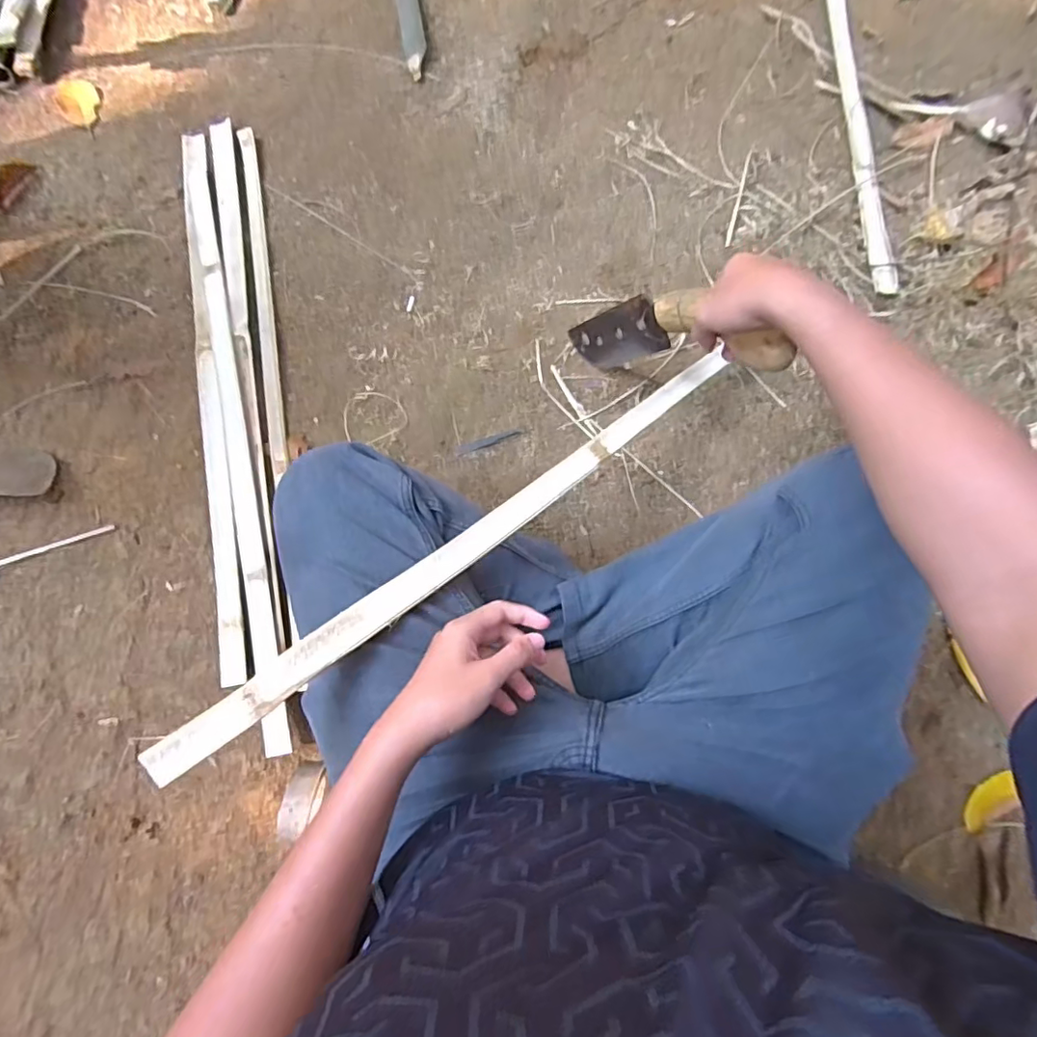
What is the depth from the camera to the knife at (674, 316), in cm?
65.6
